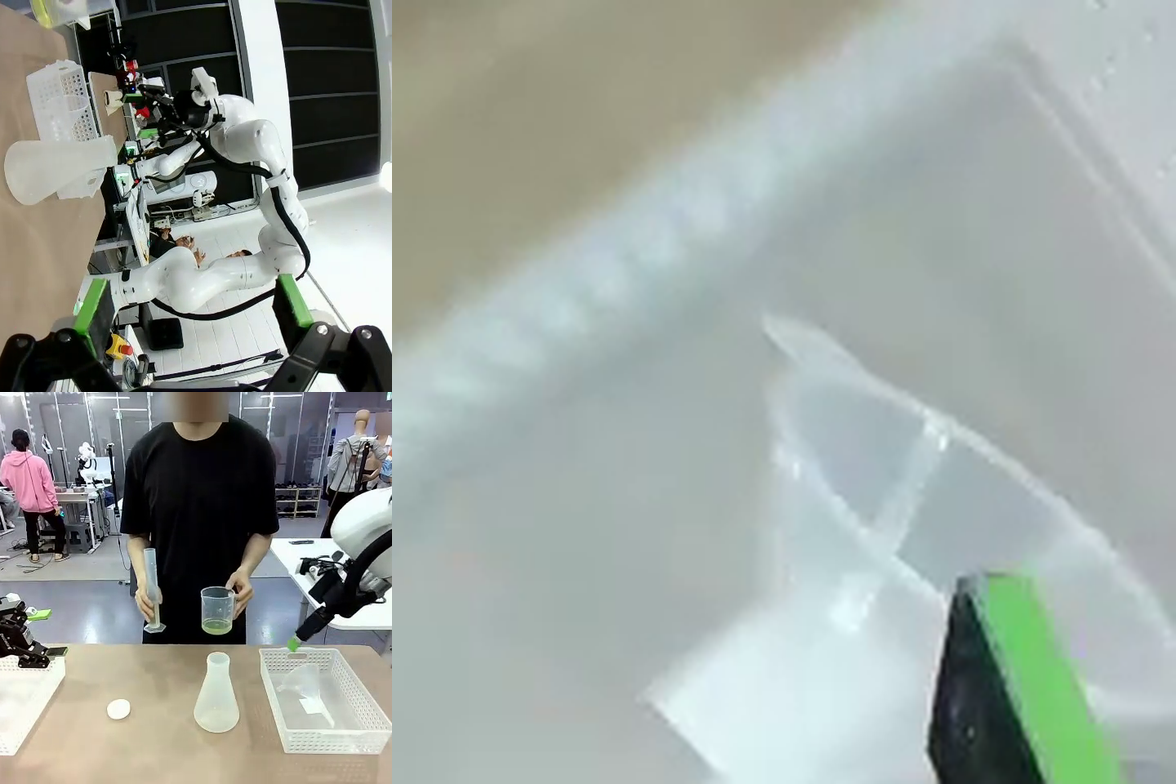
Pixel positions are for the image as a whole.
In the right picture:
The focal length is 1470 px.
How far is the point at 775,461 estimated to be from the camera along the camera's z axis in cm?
33.2

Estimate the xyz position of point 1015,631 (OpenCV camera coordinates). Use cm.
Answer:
(2.1, 2.1, 13.0)

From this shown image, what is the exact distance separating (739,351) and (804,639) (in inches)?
2.65

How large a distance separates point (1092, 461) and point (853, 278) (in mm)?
70

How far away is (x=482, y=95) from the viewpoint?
0.328m

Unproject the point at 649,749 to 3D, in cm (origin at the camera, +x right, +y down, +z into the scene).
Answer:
(-2.9, 8.3, 33.2)

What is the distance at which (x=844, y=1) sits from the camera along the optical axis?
33.1 cm

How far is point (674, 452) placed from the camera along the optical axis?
0.331 meters

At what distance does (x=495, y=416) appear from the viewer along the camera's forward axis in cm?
32.9

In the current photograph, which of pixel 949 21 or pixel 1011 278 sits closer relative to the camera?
pixel 949 21

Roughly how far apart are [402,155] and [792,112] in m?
0.111

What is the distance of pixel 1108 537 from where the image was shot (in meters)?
0.336

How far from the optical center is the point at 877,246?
332mm

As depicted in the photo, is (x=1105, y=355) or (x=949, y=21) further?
(x=1105, y=355)

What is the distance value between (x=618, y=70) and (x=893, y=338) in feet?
0.288

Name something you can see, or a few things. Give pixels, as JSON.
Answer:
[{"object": "clear funnel", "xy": [877, 590]}]

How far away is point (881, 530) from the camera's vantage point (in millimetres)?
333
